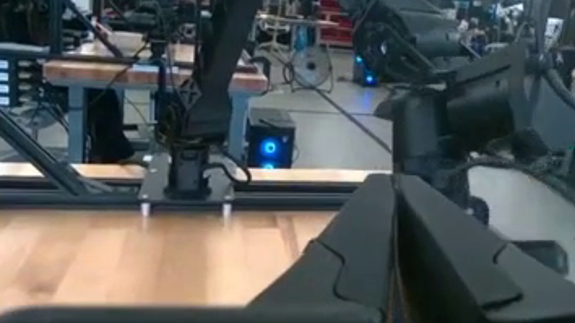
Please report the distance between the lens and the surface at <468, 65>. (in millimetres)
About 354 mm.
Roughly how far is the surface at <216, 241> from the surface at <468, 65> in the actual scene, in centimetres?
About 42.0 cm.
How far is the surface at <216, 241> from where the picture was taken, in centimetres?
About 67.6 cm.
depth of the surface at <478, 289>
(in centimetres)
About 6.0 cm.
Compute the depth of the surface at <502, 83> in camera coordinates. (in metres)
About 0.333 m.
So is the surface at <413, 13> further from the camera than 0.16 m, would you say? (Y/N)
Y.
